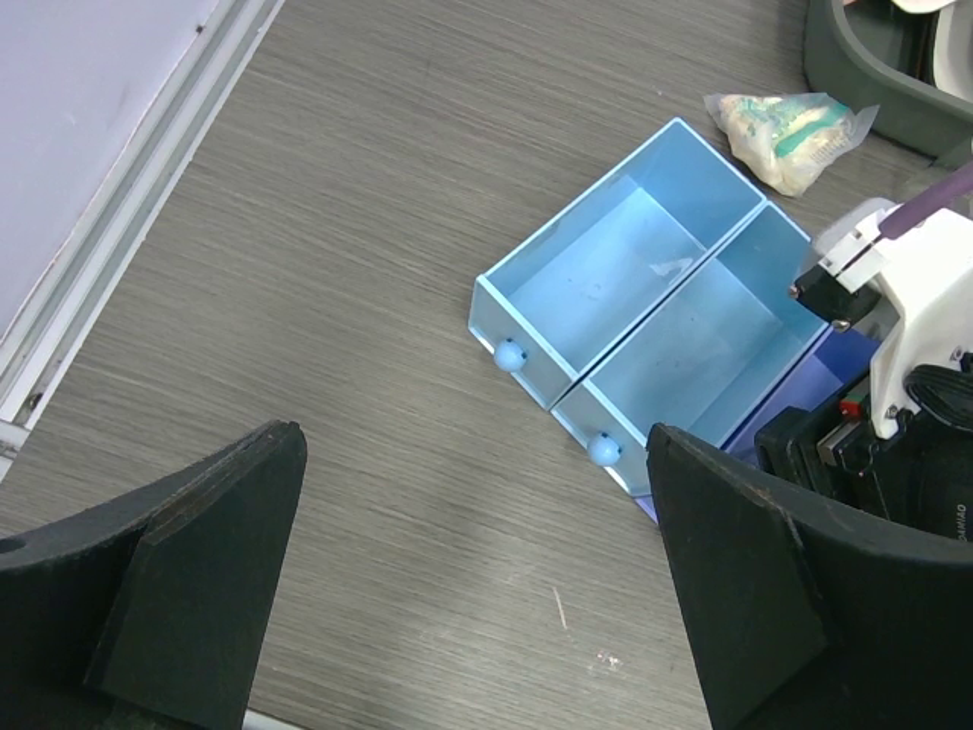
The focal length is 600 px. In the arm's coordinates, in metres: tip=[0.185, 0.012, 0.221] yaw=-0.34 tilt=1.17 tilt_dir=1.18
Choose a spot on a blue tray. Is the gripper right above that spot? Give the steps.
Blue tray: pixel (563, 300)
Going straight down, the gripper lands at: (433, 503)
Offset right in the picture ≈ 0.082 m
Offset up in the picture ≈ 0.130 m
Picture right, in the arm's axes = (cos(yaw), sin(yaw)) = (cos(-0.34), sin(-0.34)) = (0.943, -0.333)
Picture up, in the arm's axes = (-sin(yaw), cos(yaw)) = (0.333, 0.943)
Move = offset right × picture right + offset up × picture up = 0.082 × (0.943, -0.333) + 0.130 × (0.333, 0.943) = (0.121, 0.095) m
New position = tip + move = (0.185, 0.012) + (0.121, 0.095) = (0.306, 0.107) m
Length of the move = √(0.121² + 0.095²) = 0.154 m
Lined up (within 0.02 m)? 0.154 ≥ 0.02, so no
